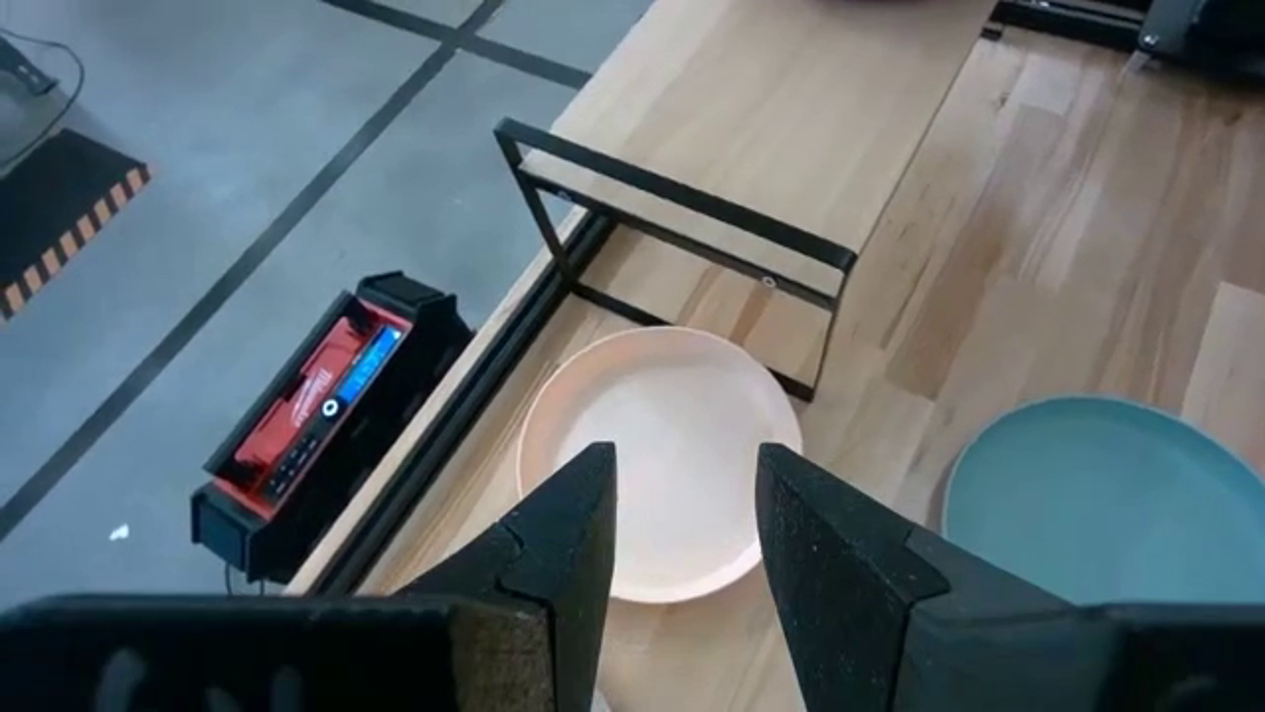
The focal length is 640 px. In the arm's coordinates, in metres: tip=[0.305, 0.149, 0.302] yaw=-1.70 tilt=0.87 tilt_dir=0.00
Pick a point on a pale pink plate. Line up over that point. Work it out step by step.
Pale pink plate: at (653, 475)
Where the gripper would land: (737, 650)
Gap right in the picture ≈ -0.048 m
Gap up in the picture ≈ 0.110 m
Picture right, in the arm's axes = (cos(yaw), sin(yaw)) = (cos(-1.70), sin(-1.70)) = (-0.129, -0.992)
Picture up, in the arm's axes = (-sin(yaw), cos(yaw)) = (0.992, -0.129)
Move = gap right · picture right + gap up · picture up = -0.048 · (-0.129, -0.992) + 0.110 · (0.992, -0.129) = (0.115, 0.033) m
Target = tip + move = (0.305, 0.149) + (0.115, 0.033) = (0.420, 0.182) m
Length of the move = √(0.115² + 0.033²) = 0.120 m
Lined up already (within 0.02 m)? 0.120 ≥ 0.02, so no
